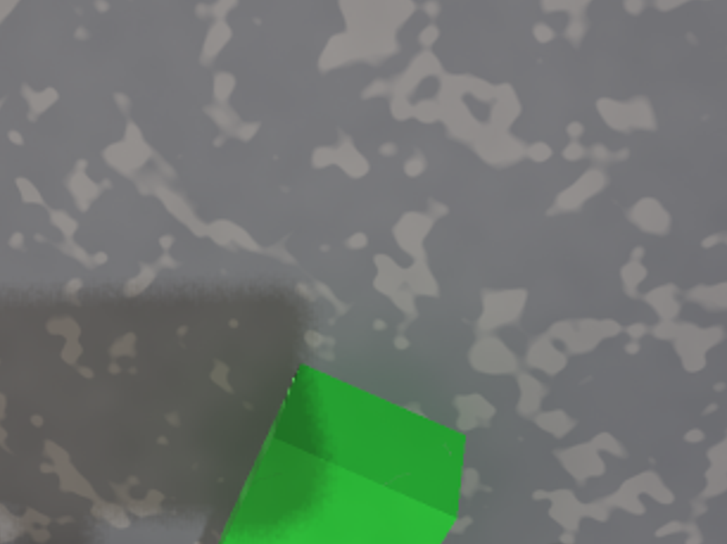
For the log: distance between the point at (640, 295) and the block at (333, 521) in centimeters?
5.5 cm
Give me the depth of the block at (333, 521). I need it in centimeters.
15.0 cm
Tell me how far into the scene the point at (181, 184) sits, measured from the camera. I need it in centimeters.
15.1 cm
